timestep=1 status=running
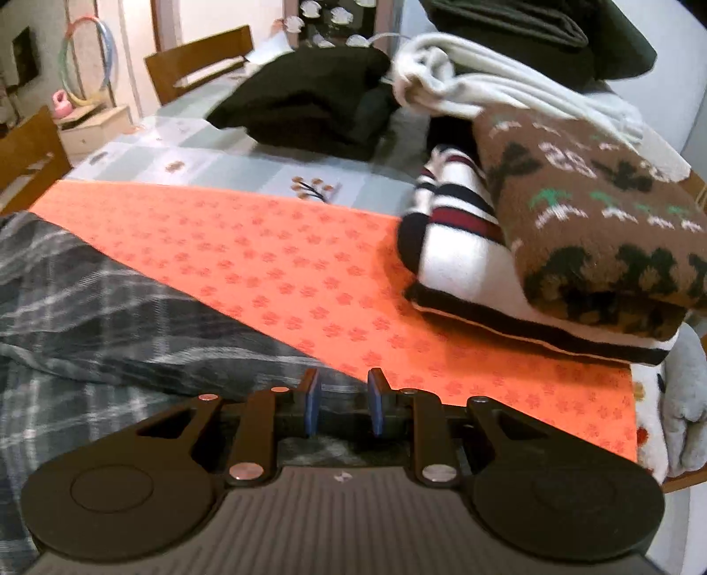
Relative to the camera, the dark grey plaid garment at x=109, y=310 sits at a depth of 20.2 cm.
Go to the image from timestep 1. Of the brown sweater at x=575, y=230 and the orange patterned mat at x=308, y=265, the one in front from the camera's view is the brown sweater.
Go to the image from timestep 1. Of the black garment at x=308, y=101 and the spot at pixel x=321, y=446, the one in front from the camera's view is the spot at pixel x=321, y=446.
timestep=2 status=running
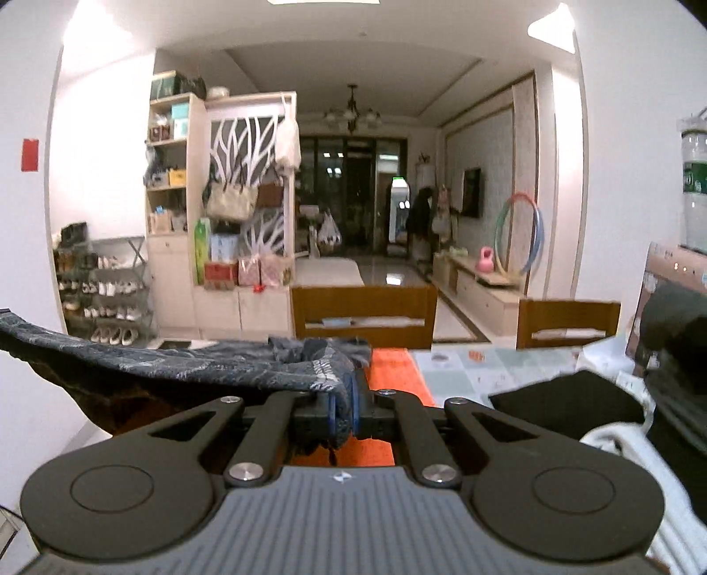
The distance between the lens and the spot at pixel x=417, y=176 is 522.3 cm.
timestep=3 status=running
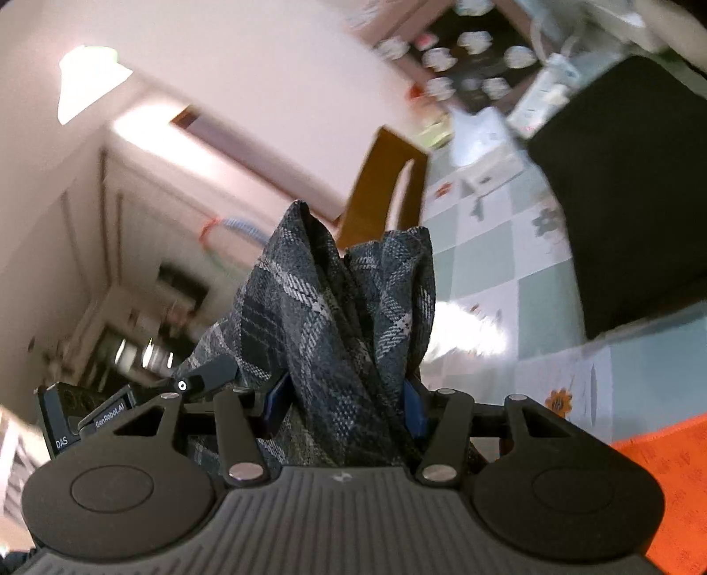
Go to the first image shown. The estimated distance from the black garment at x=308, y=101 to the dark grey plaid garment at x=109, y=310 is 27.1 cm.
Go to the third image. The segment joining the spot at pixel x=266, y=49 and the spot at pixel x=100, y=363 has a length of 480.9 cm.
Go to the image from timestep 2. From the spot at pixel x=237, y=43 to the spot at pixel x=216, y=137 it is 94.5 cm.
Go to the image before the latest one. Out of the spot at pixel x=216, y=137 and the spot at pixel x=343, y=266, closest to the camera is the spot at pixel x=216, y=137.
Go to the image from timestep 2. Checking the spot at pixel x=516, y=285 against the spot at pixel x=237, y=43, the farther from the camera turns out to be the spot at pixel x=516, y=285.
